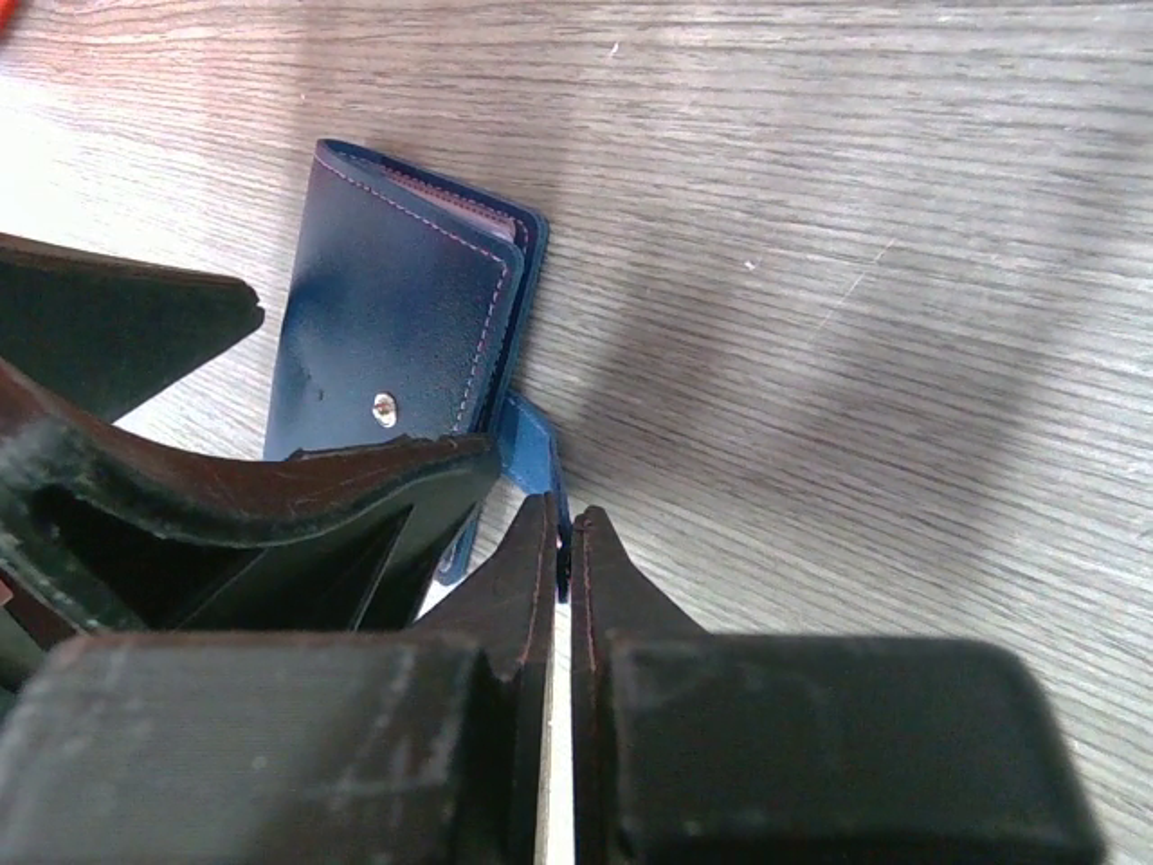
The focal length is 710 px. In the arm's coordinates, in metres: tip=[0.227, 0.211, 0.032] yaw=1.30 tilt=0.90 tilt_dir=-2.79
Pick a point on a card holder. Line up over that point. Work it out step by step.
Card holder: at (418, 265)
Spot straight below the gripper: (611, 499)
Offset right in the image: about -0.042 m
Offset up in the image: about 0.053 m
Image right, in the arm's axes = (cos(yaw), sin(yaw)) = (cos(1.30), sin(1.30)) = (0.267, 0.964)
Image up, in the arm's axes = (-sin(yaw), cos(yaw)) = (-0.964, 0.267)
Move = offset right * image right + offset up * image up = -0.042 * (0.267, 0.964) + 0.053 * (-0.964, 0.267) = (-0.062, -0.026) m
Target = tip + move = (0.227, 0.211) + (-0.062, -0.026) = (0.165, 0.185) m
Length of the move = sqrt((-0.062)^2 + (-0.026)^2) = 0.067 m
Lined up to begin with (within 0.02 m)? 0.067 >= 0.02, so no
